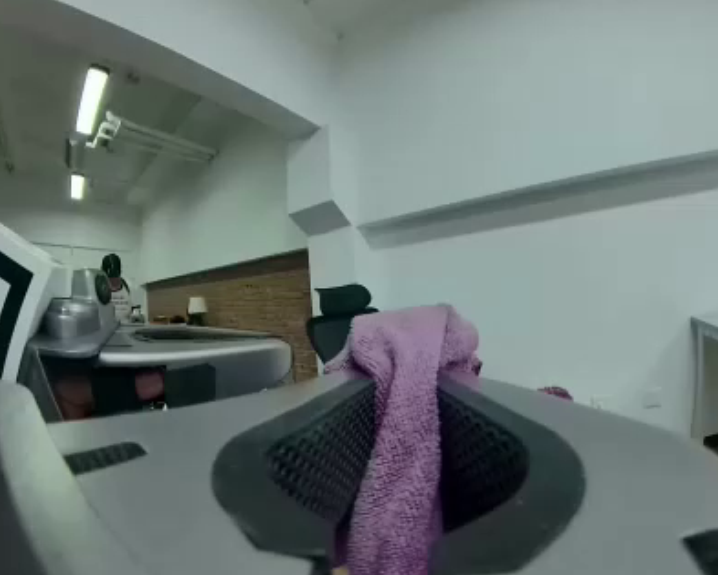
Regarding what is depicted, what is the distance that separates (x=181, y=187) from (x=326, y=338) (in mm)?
3839

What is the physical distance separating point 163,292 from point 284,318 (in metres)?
3.66

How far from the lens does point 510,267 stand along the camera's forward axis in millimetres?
1284

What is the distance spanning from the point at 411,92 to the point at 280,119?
0.83 meters

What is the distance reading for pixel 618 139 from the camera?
75.7 centimetres

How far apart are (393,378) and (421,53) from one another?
1934 millimetres

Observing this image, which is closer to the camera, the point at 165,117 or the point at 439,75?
the point at 439,75

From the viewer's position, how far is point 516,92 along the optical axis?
3.310 feet

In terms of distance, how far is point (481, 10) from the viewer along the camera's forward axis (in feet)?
3.33

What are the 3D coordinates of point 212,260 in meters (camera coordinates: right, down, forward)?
(-1.681, -0.272, 3.058)

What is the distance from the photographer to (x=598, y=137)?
2.671 feet

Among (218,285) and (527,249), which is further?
(218,285)

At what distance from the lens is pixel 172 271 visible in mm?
3986

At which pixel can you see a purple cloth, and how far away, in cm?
(399,484), 9.8 cm

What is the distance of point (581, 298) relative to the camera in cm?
107.3

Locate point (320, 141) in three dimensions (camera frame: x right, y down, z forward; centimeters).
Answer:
(-27.1, -92.0, 161.3)

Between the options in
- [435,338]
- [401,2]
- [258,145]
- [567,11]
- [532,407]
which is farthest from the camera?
[258,145]

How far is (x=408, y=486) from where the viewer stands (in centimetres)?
9.6
